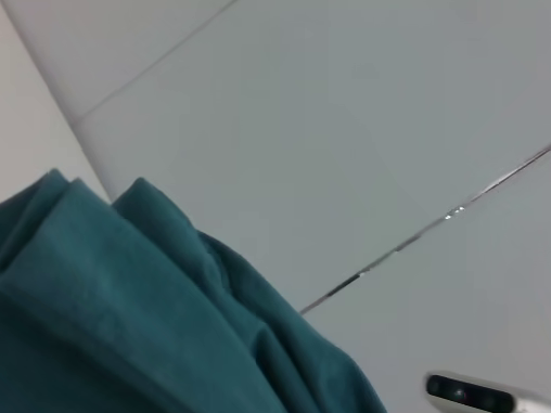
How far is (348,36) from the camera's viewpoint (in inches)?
31.91

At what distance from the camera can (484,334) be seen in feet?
2.376

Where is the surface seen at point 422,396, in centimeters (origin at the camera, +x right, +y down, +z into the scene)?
(16.0, 20.7, 73.2)

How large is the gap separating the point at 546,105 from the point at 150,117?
0.480 m

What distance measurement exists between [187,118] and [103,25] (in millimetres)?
188

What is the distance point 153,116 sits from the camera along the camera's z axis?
2.862ft

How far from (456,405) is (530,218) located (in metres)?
0.345

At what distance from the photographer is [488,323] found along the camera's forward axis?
72.4 cm

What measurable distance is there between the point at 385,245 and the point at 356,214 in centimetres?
5.0

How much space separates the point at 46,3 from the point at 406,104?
0.529m

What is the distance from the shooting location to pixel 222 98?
2.779 feet

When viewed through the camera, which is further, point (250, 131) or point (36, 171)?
point (250, 131)

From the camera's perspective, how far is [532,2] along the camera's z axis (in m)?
0.755

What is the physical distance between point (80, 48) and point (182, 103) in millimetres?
179

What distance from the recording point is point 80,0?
3.013ft

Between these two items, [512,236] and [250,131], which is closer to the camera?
[512,236]

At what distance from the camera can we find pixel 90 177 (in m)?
0.843

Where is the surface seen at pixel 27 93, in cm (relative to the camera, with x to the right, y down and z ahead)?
(-31.1, -14.2, 82.3)

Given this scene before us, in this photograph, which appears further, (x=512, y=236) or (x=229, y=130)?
(x=229, y=130)

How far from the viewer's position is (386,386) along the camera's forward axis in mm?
744

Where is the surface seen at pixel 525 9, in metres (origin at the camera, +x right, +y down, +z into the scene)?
(0.278, -0.221, 0.756)
